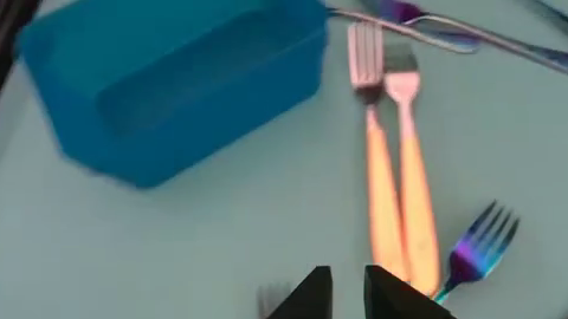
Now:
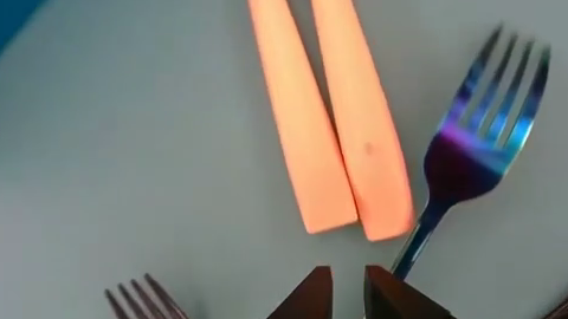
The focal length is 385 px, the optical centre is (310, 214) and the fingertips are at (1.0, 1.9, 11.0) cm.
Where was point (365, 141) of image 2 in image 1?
[419, 242]
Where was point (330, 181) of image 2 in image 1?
[396, 259]
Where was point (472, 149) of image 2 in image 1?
[474, 257]
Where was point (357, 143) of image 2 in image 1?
[415, 242]
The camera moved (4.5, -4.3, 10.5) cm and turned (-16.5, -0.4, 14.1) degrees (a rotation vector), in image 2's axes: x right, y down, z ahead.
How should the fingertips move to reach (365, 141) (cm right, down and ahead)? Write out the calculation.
In image 1: (419, 242)
Lens distortion: small
Without the rotation = (419, 242) rotated by (16.5, 0.4, -14.1) degrees = (415, 102)
Shift in x = 415 - 365 = 50 px
Pixels from centre = 415 - 310 = 105 px
Depth = (focal length * move right - pixels from centre * move ahead) / shift = (385 * 4.5 - 105 * 10.5) / 50 = (1732.5 - 1102.5) / 50 = 630 / 50 = 12.6 cm
Right of the camera = (x - centre x) * depth / focal length = (365 - 310) * 12.6 / 385 = 1.8 cm
Down from the camera = (y - centre y) * depth / focal length = (141 - 214) * 12.6 / 385 = -2.4 cm
From the fingertips = (right, down, depth) - fingertips = (1.8, -2.4, 12.6) - (1.0, 1.9, 11.0) = (0.8, -4.3, 1.6) cm
Between the fingers? no
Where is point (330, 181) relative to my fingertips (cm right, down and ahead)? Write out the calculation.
In image 1: (396, 259)
Lens distortion: small
Without the rotation = (396, 259) rotated by (16.5, 0.4, -14.1) degrees = (395, 125)
Shift in x = 395 - 330 = 65 px
Pixels from centre = 395 - 310 = 85 px
Depth = (focal length * move right - pixels from centre * move ahead) / shift = (385 * 4.5 - 85 * 10.5) / 65 = (1732.5 - 892.5) / 65 = 840 / 65 = 12.9 cm
Right of the camera = (x - centre x) * depth / focal length = (330 - 310) * 12.9 / 385 = 0.7 cm
Down from the camera = (y - centre y) * depth / focal length = (181 - 214) * 12.9 / 385 = -1.1 cm
From the fingertips = (right, down, depth) - fingertips = (0.7, -1.1, 12.9) - (1.0, 1.9, 11.0) = (-0.3, -3.0, 1.9) cm
Between the fingers? no
